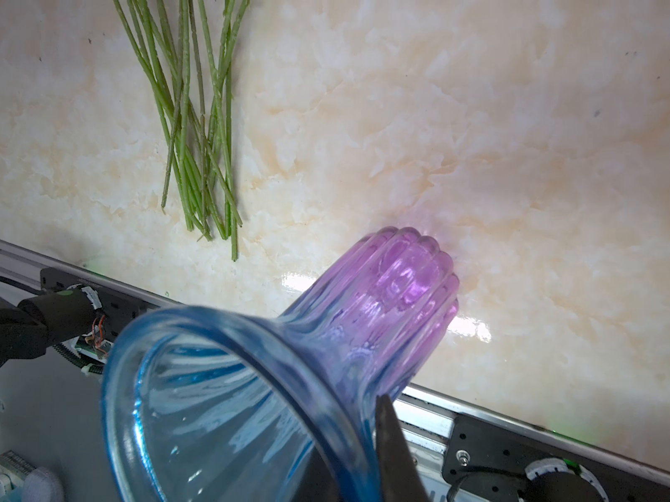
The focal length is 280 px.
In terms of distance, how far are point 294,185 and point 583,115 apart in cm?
25.9

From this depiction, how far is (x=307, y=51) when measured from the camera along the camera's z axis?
10.93 inches

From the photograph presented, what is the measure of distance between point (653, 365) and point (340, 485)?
0.303 meters

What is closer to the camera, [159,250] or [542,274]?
[542,274]

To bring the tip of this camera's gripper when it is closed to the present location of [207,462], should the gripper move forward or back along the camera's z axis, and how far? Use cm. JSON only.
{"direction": "forward", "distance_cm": 2.1}

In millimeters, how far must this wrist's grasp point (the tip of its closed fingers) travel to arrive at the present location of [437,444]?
250

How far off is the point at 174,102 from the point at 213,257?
0.532ft

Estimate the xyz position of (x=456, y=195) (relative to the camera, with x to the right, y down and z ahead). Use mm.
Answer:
(110, -47, 247)

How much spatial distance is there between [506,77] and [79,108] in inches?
20.03

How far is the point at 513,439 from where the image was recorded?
0.246m

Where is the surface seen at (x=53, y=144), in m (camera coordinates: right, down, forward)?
(-0.389, -0.139, 0.426)

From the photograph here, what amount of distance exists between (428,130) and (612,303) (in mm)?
208

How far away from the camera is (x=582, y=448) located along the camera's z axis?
0.235m

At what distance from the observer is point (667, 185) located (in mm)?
192

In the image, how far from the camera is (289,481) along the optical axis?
11.4 cm

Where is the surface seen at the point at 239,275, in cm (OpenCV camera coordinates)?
(-11.2, 2.7, 34.6)

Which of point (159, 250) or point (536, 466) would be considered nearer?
point (536, 466)

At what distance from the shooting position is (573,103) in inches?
8.13

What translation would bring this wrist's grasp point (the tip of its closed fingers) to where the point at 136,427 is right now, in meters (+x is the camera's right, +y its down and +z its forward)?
(-0.080, 0.011, 0.017)

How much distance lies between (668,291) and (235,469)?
31.9 cm

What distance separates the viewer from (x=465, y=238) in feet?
0.818

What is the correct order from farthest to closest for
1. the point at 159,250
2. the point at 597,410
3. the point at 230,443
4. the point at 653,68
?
the point at 159,250
the point at 597,410
the point at 653,68
the point at 230,443

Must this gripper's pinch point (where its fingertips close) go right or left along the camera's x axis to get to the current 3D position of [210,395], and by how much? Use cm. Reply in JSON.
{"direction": "left", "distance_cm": 5.6}

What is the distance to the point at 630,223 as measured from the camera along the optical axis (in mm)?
203

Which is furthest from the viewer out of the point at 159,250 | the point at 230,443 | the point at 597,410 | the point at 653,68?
the point at 159,250

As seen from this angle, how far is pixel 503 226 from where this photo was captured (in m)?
0.236

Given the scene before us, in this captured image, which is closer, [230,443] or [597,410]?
[230,443]
